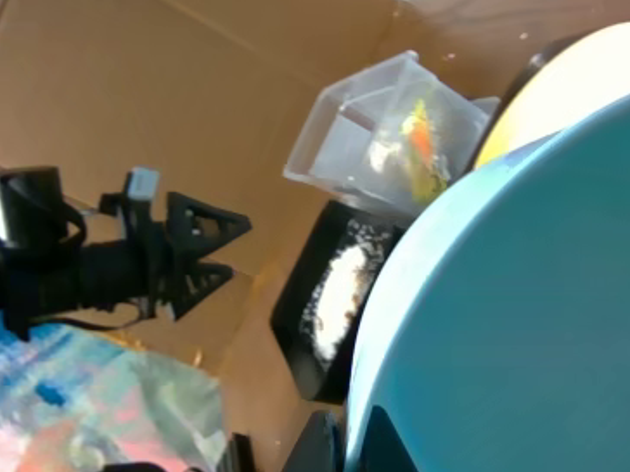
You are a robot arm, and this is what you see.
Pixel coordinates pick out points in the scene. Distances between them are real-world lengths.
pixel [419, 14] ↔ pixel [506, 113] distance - 52 cm.
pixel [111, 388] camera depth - 110 cm.
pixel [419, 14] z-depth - 90 cm.
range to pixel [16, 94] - 97 cm.
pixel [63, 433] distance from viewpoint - 110 cm.
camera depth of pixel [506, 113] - 45 cm.
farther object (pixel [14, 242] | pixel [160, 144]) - Pixel [160, 144].
